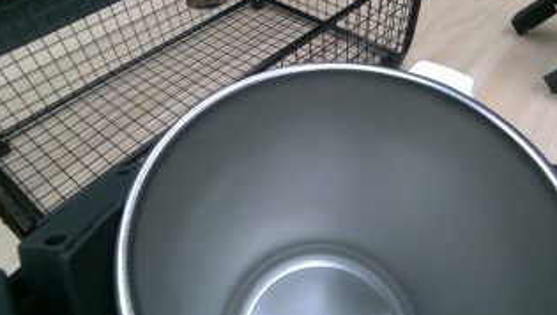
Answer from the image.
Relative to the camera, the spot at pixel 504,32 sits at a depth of 39.9cm.
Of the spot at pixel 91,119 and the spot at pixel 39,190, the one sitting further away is the spot at pixel 91,119.
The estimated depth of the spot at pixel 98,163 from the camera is 30.9cm.
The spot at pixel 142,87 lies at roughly 36.9cm from the camera.
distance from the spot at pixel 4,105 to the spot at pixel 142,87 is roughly 11.8cm
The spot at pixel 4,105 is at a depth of 36.0cm.
